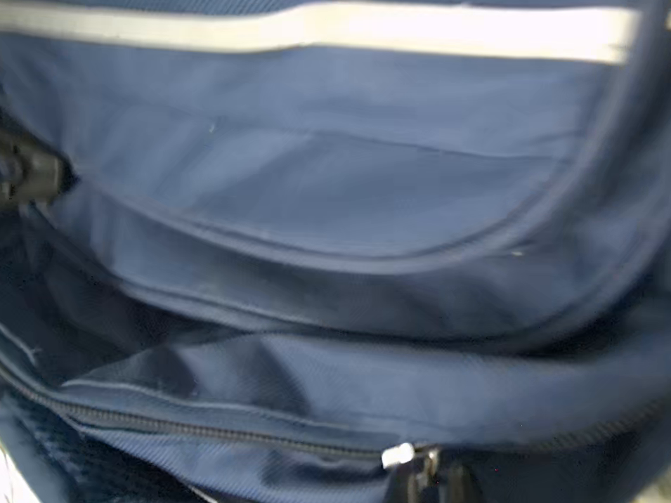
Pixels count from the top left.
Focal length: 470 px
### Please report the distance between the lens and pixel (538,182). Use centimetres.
8.6

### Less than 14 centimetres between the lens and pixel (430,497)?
Yes

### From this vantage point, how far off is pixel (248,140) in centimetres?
13.6

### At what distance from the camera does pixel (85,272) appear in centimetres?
19.4

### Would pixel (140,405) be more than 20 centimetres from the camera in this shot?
No

